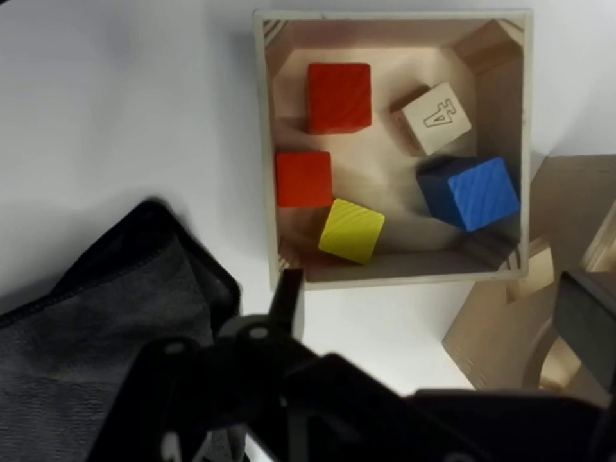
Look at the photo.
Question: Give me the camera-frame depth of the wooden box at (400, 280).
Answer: roughly 23.5 cm

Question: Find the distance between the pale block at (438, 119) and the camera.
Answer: roughly 25.5 cm

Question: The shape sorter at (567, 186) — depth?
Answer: roughly 25.3 cm

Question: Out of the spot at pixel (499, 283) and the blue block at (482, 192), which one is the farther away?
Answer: the spot at pixel (499, 283)

